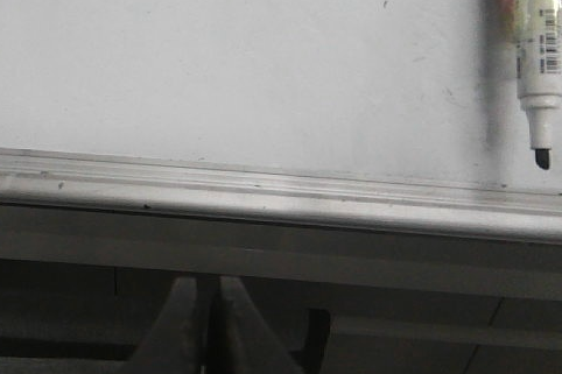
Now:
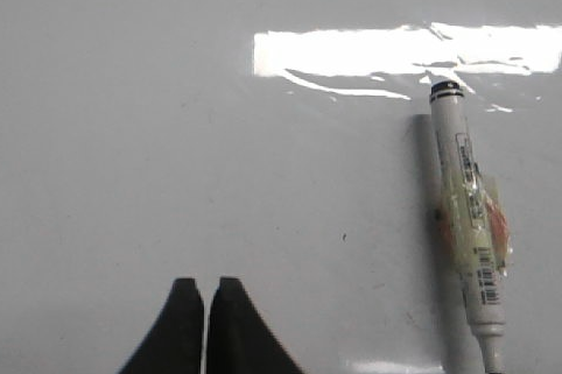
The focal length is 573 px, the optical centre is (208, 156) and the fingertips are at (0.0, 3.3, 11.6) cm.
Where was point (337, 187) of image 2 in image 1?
out of view
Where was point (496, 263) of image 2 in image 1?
out of view
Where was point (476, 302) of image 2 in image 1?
[533, 71]
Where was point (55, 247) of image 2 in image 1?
[52, 10]
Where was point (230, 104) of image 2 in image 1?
out of view
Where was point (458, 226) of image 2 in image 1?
out of view
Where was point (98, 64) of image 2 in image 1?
out of view
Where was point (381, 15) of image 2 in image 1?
out of view
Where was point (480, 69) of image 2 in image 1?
out of view
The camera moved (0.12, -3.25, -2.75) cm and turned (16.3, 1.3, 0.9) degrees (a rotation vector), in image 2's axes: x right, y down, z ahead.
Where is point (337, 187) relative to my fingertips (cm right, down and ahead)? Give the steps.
In image 1: out of view, so can't triangulate
Depth ≈ 27.3 cm
Right of the camera = (x - centre x) × depth / focal length = (337 - 208) × 27.3 / 573 = 6.1 cm
Down from the camera = (y - centre y) × depth / focal length = (187 - 156) × 27.3 / 573 = 1.5 cm
From the fingertips = (right, down, depth) - fingertips = (6.1, 1.5, 27.3) - (0.0, 3.3, 11.6) = (6.1, -1.8, 15.7) cm
Would the fingertips close on that exact spot? no
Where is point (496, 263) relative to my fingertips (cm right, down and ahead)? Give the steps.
In image 1: out of view, so can't triangulate
Depth ≈ 25.1 cm
Right of the camera = (x - centre x) × depth / focal length = (496 - 208) × 25.1 / 573 = 12.6 cm
Down from the camera = (y - centre y) × depth / focal length = (263 - 156) × 25.1 / 573 = 4.7 cm
From the fingertips = (right, down, depth) - fingertips = (12.6, 4.7, 25.1) - (0.0, 3.3, 11.6) = (12.6, 1.4, 13.5) cm
Would the fingertips close on that exact spot? no
